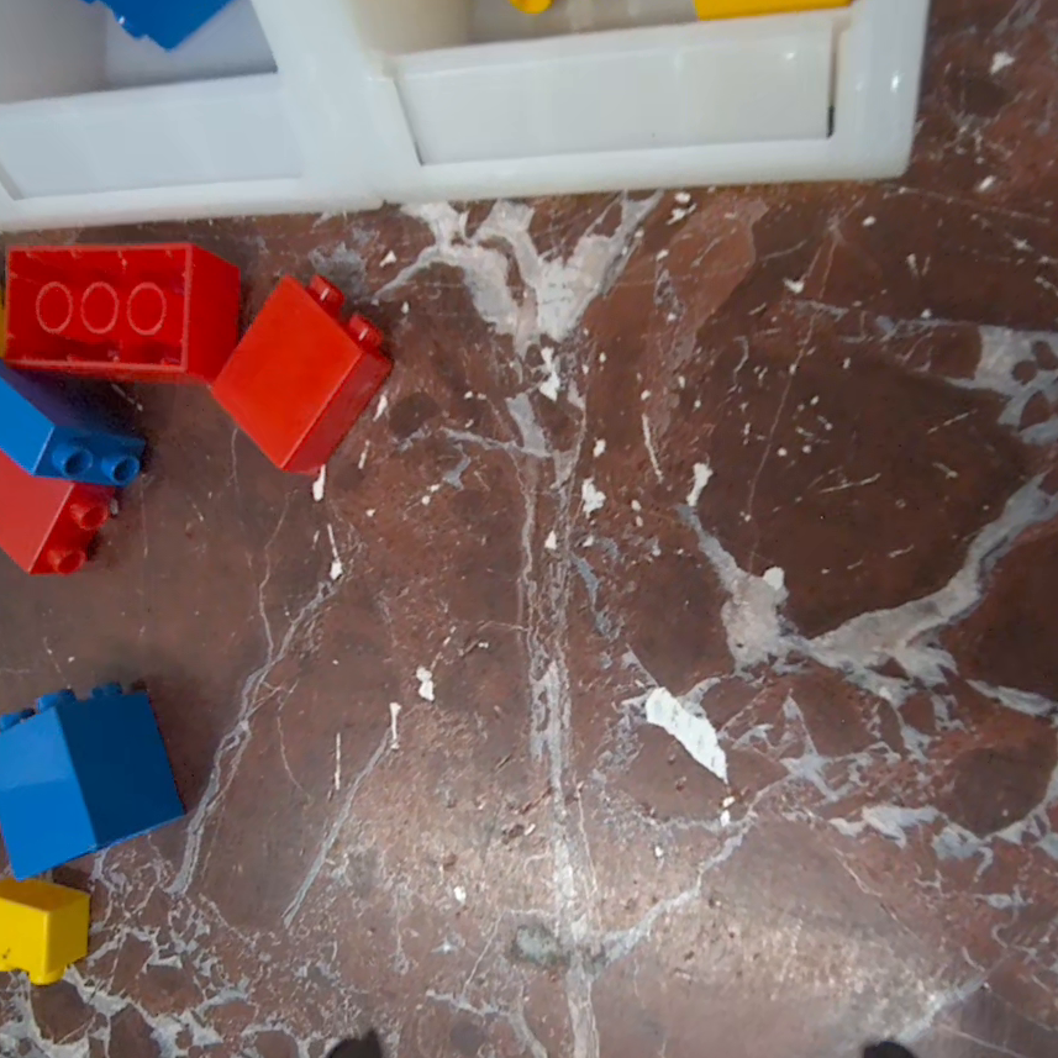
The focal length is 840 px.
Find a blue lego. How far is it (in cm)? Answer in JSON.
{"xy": [74, 758], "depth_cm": 22.9}
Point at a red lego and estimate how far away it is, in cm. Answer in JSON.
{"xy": [305, 372], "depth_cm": 22.1}
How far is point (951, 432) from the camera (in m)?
0.193
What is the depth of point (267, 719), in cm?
24.7
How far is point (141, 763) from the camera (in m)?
0.248
